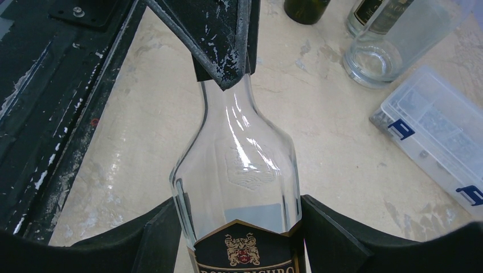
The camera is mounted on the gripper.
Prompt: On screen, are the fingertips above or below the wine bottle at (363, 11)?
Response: In the 2D image, the fingertips are below the wine bottle at (363, 11).

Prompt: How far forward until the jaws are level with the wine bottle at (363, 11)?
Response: About 36.7 cm, forward only.

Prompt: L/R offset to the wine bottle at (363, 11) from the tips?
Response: My estimate is 20.6 cm to the right.

